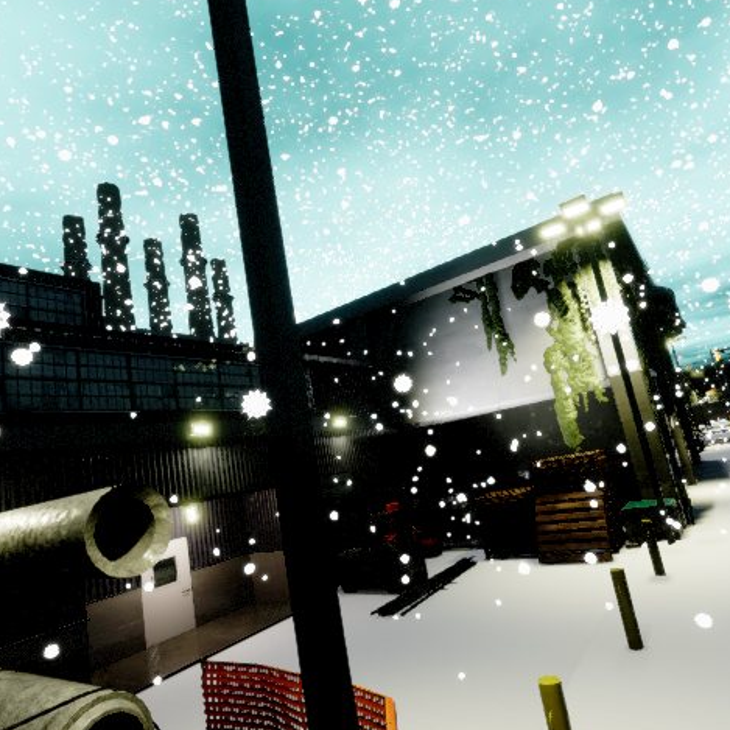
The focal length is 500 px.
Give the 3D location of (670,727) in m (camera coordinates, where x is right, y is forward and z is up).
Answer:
(3.43, 5.51, -4.08)

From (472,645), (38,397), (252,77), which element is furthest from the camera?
(38,397)

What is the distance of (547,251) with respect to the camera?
18.2 m

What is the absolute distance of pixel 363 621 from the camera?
1188 cm

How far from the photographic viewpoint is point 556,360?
58.1ft

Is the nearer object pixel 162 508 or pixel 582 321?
pixel 162 508

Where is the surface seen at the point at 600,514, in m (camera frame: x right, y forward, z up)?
(6.58, 13.81, -4.19)

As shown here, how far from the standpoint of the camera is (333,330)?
76.9ft

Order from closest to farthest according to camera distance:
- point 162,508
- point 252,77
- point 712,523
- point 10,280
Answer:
point 252,77 < point 162,508 < point 10,280 < point 712,523

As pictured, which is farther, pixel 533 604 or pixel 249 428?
pixel 249 428

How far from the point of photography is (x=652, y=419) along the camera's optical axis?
1549 cm

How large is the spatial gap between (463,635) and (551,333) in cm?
1140

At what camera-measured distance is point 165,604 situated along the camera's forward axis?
13.3m

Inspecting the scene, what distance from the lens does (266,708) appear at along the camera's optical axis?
6.61 meters

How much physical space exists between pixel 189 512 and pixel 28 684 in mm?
7572

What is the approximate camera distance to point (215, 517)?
15.3 metres

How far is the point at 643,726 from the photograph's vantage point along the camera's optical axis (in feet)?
18.4

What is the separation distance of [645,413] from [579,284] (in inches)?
186

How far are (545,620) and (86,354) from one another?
37.7 feet

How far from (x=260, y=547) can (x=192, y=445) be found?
4.68m

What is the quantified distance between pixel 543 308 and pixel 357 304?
7808mm

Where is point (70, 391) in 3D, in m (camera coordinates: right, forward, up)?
(-6.48, 11.01, -0.59)

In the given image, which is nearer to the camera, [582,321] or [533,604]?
[533,604]
